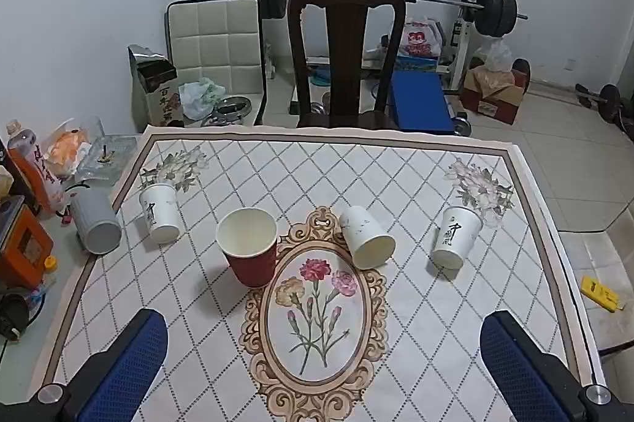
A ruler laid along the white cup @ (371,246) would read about 10.2 cm.
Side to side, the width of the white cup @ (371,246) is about 6.0 cm.
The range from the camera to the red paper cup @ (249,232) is 51.9 cm.
